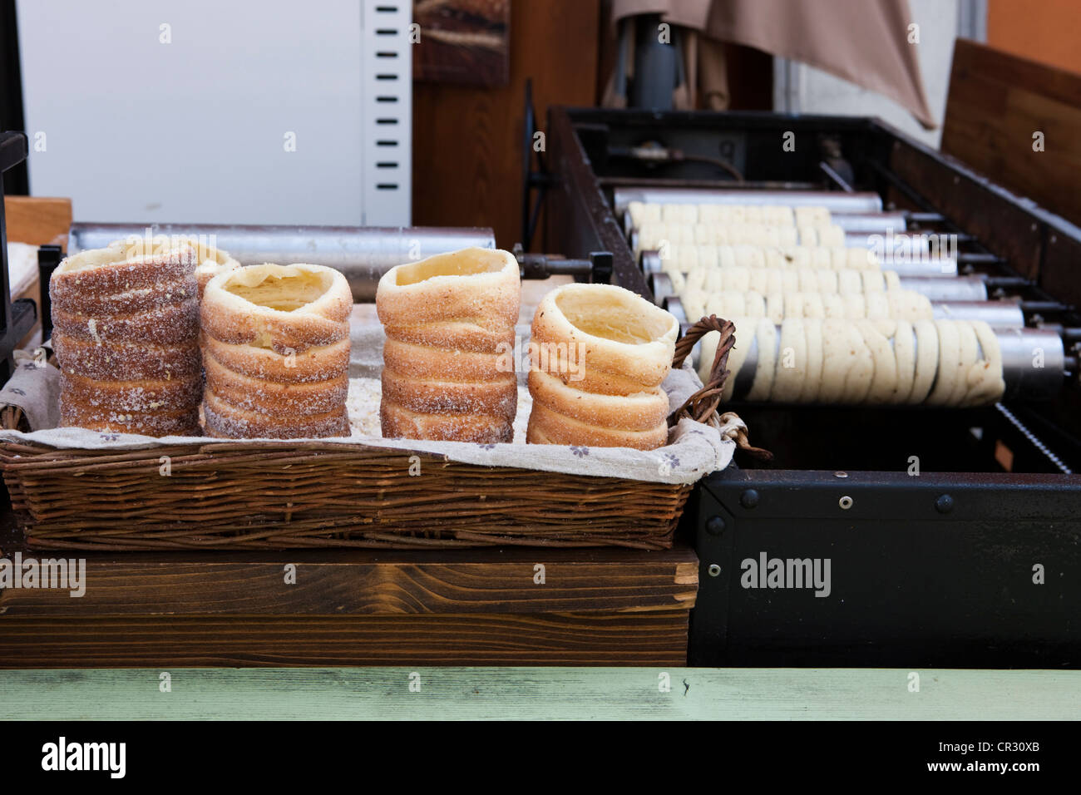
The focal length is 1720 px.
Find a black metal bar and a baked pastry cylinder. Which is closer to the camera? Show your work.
Black metal bar: pixel (43, 278), depth ≈ 133.1 cm
Baked pastry cylinder: pixel (451, 348), depth ≈ 104.5 cm
Depths: 104.5 < 133.1
Answer: baked pastry cylinder
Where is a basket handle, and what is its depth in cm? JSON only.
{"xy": [713, 385], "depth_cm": 109.7}
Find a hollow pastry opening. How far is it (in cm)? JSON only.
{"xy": [613, 315], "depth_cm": 111.0}
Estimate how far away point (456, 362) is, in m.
1.049
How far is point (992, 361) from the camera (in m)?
1.401
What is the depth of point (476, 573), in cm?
105.3
